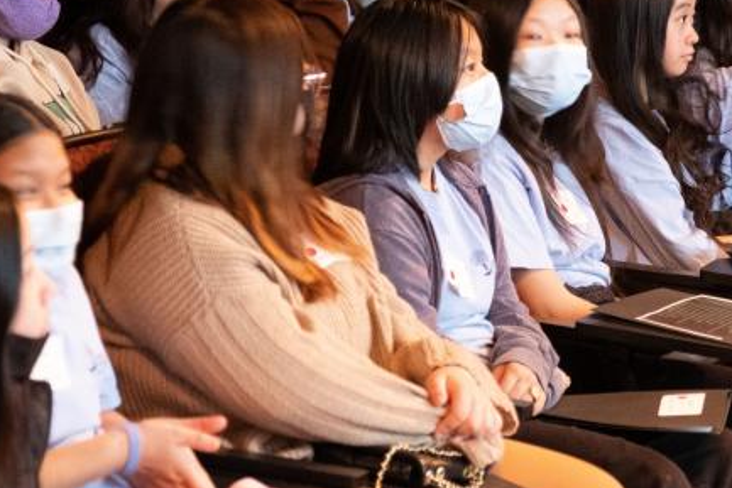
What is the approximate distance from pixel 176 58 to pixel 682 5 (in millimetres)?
2096

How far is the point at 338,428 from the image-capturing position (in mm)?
4224

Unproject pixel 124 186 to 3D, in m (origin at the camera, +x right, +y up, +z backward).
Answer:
(-0.28, 0.07, -4.32)

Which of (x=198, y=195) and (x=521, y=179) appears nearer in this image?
(x=198, y=195)

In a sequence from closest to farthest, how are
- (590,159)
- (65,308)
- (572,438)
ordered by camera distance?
(65,308)
(572,438)
(590,159)

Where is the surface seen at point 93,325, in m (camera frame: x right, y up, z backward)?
(-0.30, -0.09, -4.04)

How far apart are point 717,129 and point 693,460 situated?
1.66m

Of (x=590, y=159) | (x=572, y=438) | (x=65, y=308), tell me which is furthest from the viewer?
(x=590, y=159)

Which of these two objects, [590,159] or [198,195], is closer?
[198,195]

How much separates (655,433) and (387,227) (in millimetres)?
460

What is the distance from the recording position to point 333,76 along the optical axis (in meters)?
5.26

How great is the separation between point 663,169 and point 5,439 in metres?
2.93

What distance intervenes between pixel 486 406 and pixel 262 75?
53cm

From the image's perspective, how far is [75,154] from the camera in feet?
15.2

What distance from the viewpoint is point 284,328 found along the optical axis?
4.19 m

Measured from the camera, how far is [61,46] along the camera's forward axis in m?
6.15

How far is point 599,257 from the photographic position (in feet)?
19.4

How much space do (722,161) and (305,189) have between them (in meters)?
2.25

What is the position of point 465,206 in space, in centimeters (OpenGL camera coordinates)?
(14, 5, -533)

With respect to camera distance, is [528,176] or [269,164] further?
[528,176]

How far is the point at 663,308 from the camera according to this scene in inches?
210

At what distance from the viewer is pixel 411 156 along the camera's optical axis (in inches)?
201

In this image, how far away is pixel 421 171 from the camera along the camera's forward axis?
5.16 metres
